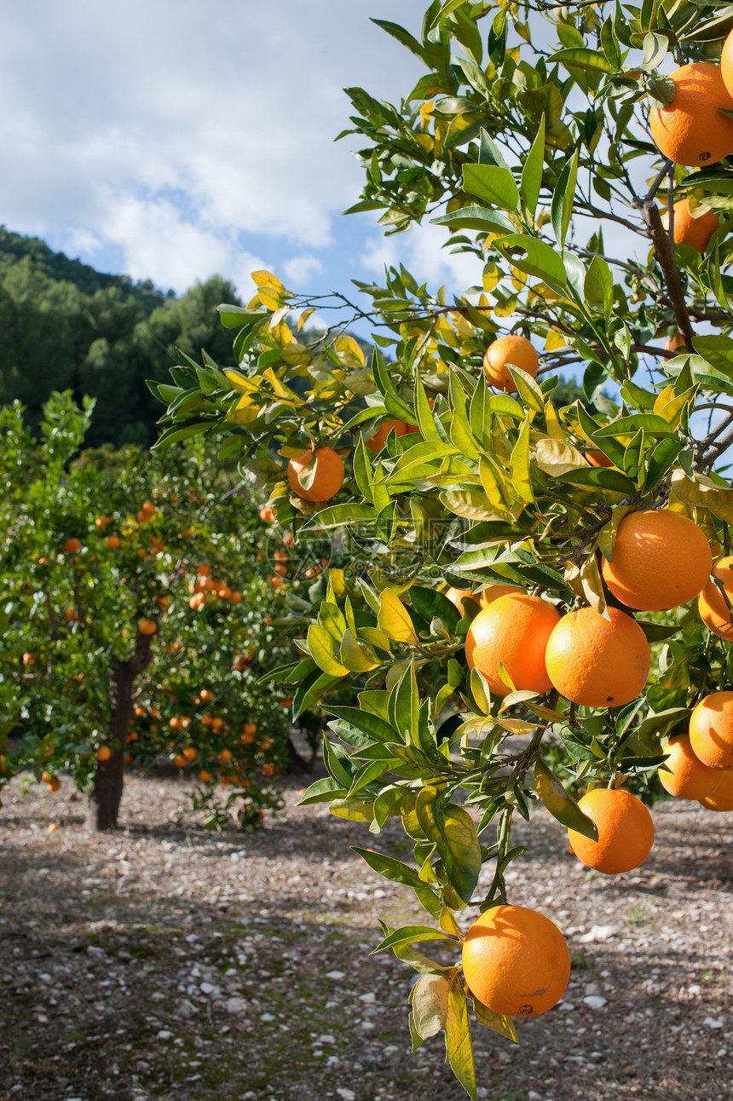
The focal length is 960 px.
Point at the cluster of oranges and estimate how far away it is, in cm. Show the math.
Pixel: (586, 633)
Opposite edges: (490, 688), (707, 543)
Apparent size = sqrt((707 - 490)**2 + (688 - 543)**2) = 261 px
True size ~ 16.8 cm
Distance = focal length * true size / apparent size = 960 * 16.8 / 261 = 61.8 cm
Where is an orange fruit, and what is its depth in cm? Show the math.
Pixel: (515, 961)
Opposite edges: (486, 912), (546, 1011)
Apparent size = sqrt((546 - 486)**2 + (1011 - 912)**2) = 116 px
True size ~ 8.2 cm
Distance = focal length * true size / apparent size = 960 * 8.2 / 116 = 67.9 cm
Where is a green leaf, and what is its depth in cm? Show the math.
Pixel: (452, 839)
Opposite edges: (426, 785), (472, 893)
Apparent size = sqrt((472 - 426)**2 + (893 - 785)**2) = 117 px
True size ~ 8.4 cm
Distance = focal length * true size / apparent size = 960 * 8.4 / 117 = 68.9 cm
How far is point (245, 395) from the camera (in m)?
1.00
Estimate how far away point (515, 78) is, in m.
1.02
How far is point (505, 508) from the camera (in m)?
0.64
